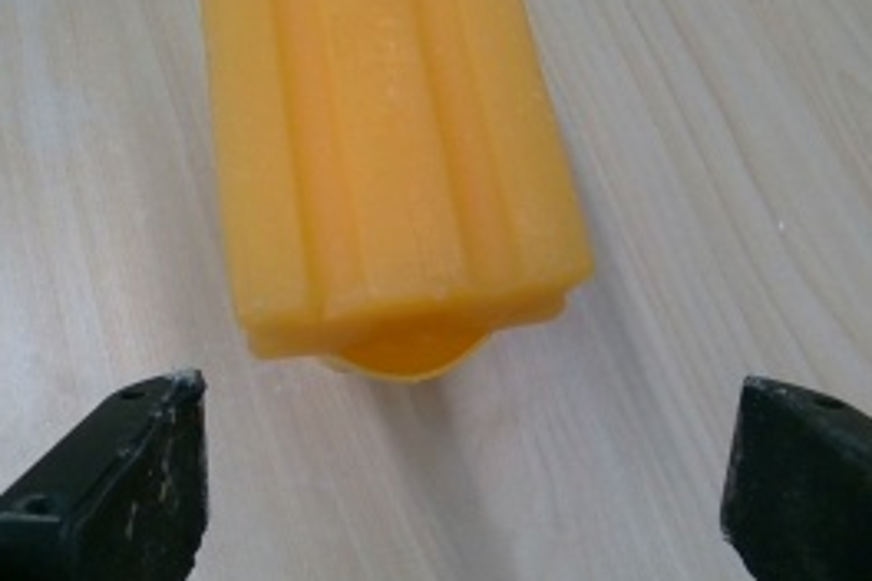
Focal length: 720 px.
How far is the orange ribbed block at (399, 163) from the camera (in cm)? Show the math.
Actual size ≈ 7.0 cm
Edges: (218, 180), (563, 149)
Apparent size = √((563 - 218)² + (180 - 149)²) = 346 px
Distance from the camera = focal length · actual size / apparent size = 720 · 7.0 / 346 = 14.6 cm
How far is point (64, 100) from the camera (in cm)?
24.2
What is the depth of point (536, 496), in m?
0.214
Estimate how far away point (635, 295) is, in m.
0.233
